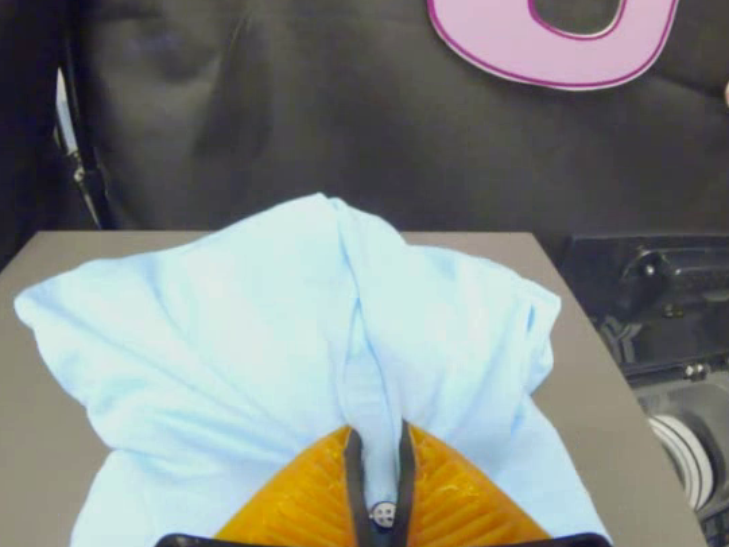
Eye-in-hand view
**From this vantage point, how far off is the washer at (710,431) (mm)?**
Maybe 419 mm.

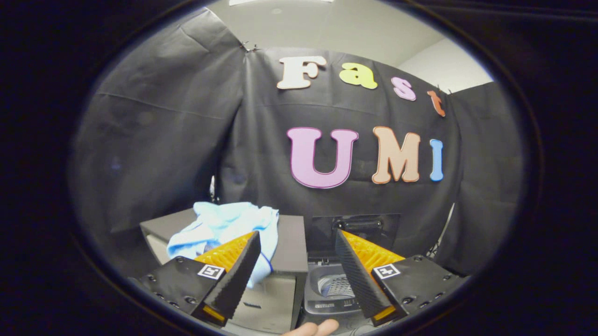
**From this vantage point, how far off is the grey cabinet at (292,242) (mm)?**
Maybe 283 mm.

